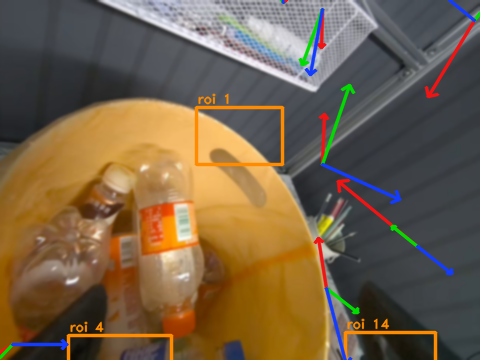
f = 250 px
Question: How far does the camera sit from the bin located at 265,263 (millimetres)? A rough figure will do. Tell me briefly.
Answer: The camera is 301 millimetres from the bin located at 265,263.

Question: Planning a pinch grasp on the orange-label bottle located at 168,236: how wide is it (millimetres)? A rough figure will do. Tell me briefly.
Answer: I'd estimate 60 millimetres.

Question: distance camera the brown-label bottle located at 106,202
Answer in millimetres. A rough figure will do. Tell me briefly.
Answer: Estimated at 259 millimetres.

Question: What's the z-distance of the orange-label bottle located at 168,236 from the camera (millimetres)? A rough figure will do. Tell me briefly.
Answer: Looks like 272 millimetres.

